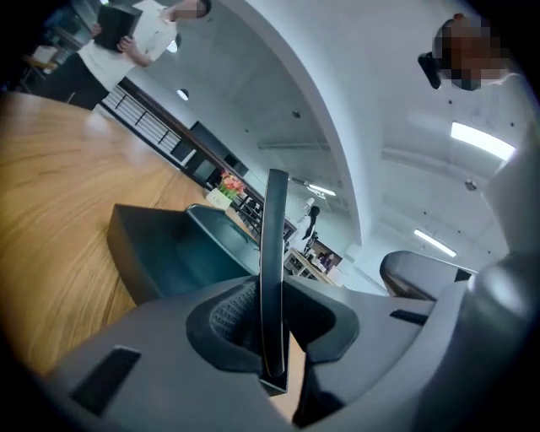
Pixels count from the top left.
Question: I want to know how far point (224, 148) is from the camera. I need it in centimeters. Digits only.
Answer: 549.3

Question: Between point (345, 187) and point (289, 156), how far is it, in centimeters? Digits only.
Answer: 360.5

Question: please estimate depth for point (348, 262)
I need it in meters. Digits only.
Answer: 4.098

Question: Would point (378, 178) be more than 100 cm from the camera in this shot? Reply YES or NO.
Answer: YES

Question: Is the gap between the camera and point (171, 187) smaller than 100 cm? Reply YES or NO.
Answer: YES

